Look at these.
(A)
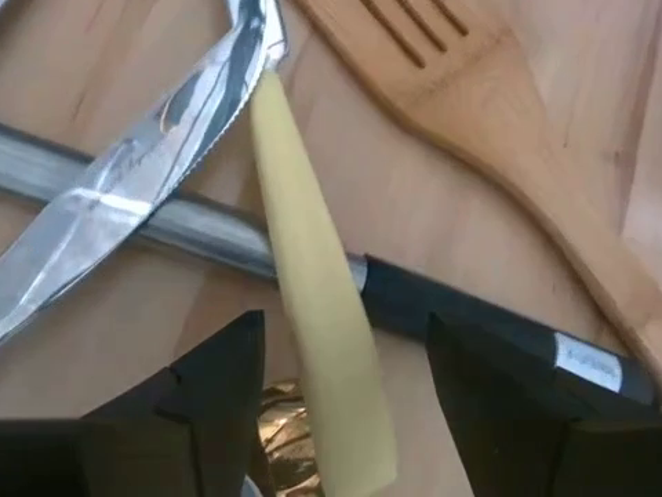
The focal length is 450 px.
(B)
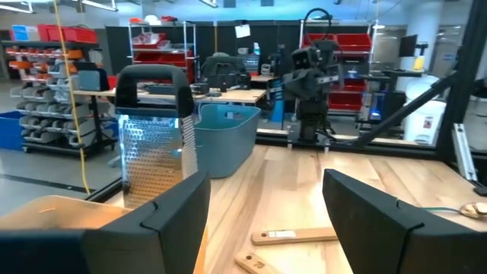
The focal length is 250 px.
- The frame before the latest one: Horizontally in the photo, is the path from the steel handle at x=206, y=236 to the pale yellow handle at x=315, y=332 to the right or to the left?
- right
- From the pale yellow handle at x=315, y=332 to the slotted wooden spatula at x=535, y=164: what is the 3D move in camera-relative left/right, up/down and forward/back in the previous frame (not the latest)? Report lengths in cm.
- 7.8 cm to the right / 4.9 cm up / 5.0 cm forward
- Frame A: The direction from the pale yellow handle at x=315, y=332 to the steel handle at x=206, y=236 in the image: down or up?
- up
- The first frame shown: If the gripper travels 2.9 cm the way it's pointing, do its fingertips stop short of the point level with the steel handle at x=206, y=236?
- no
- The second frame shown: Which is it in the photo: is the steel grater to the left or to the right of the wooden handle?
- left
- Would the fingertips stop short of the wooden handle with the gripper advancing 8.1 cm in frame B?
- yes
